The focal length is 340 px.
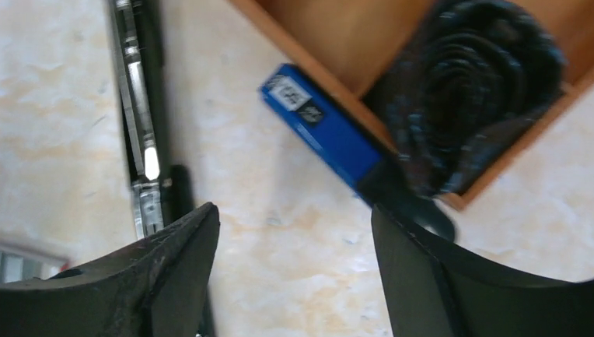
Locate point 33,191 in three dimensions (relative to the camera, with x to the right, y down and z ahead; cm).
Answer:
(-20.0, 1.7, 25.8)

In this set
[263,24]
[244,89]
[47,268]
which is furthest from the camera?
[47,268]

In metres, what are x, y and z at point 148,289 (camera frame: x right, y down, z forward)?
(-0.036, 0.029, 0.081)

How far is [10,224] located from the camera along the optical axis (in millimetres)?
264

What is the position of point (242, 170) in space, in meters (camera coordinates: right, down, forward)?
(-0.039, 0.001, 0.244)

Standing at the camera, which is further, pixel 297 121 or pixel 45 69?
pixel 45 69

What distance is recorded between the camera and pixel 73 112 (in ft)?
0.810

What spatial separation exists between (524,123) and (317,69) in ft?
0.361

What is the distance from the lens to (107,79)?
242 mm

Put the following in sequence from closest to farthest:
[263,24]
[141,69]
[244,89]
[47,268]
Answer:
[263,24] < [141,69] < [244,89] < [47,268]

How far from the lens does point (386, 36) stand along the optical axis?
0.220 metres

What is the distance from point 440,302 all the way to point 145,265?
0.070 meters

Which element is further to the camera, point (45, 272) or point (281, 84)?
point (45, 272)

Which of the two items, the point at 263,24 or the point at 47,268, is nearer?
the point at 263,24

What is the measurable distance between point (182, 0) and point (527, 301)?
0.830 ft

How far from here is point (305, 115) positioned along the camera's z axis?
0.195 meters

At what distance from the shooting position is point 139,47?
21.2cm

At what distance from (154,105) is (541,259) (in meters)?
0.291

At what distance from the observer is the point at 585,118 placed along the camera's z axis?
0.222 metres

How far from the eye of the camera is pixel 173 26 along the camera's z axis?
0.764ft

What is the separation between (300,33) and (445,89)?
100 mm

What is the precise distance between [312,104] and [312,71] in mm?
19

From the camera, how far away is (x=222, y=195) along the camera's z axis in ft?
0.814
